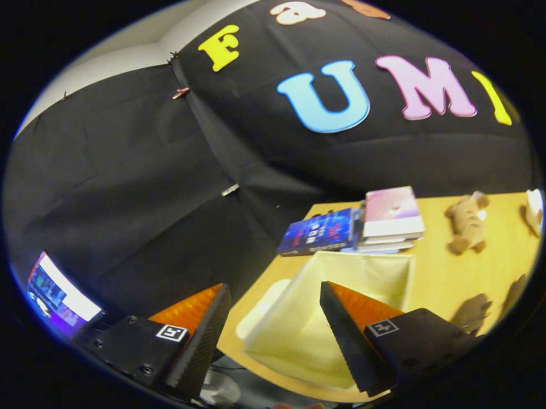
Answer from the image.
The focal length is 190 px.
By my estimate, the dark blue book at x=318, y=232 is 60.9 cm from the camera.
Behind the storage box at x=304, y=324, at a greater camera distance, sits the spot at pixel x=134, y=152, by 32.1 cm.
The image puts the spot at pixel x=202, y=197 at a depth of 86.0 cm.
